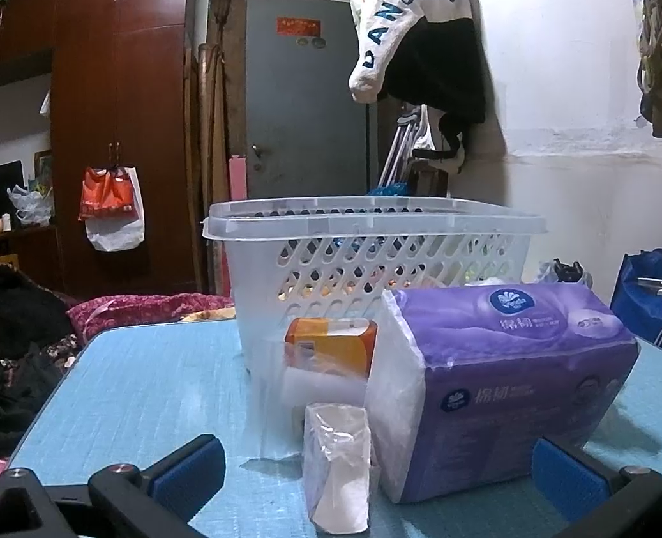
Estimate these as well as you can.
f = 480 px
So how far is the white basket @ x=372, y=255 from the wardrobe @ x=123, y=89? 2.401 m
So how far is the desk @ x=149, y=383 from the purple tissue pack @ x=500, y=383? 0.292 m
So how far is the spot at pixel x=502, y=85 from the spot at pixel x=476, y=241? 1.240 m
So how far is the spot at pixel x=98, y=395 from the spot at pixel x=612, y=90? 1.143 m
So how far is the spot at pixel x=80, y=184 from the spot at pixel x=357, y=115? 1.674 m
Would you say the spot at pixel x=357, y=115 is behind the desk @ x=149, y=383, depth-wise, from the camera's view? yes
